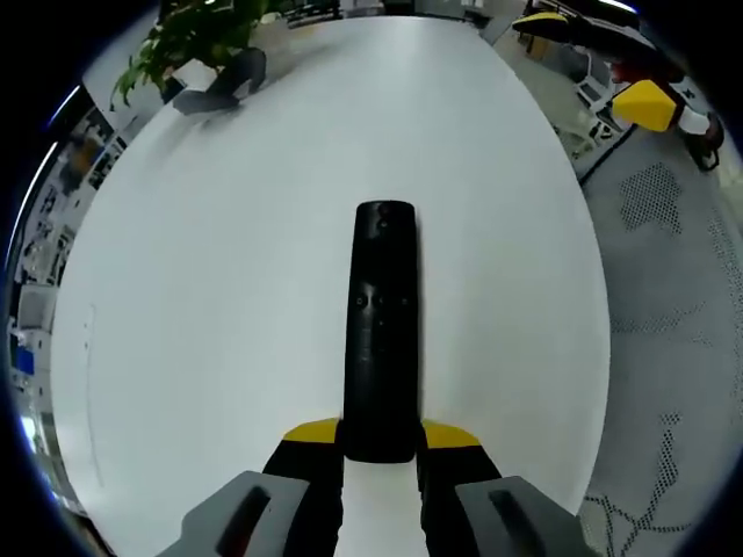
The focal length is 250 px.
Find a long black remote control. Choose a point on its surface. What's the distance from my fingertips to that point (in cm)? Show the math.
Where the fingertips would meet: at (378, 391), depth ~ 12.4 cm
Long black remote control: at (380, 426), depth ~ 10.4 cm
Ahead = object depth - fingertip depth = 10.4 - 12.4 = -2.0 cm
Right of the fingertips ~ 0.1 cm
Down from the fingertips ~ 1.0 cm
Distance = sqrt(ahead**2 + right**2 + down**2) = sqrt((-2.0)**2 + 0.1**2 + 1.0**2) = 2.2 cm
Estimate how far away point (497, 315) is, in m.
0.14
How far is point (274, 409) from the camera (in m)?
0.13
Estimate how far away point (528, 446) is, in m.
0.11
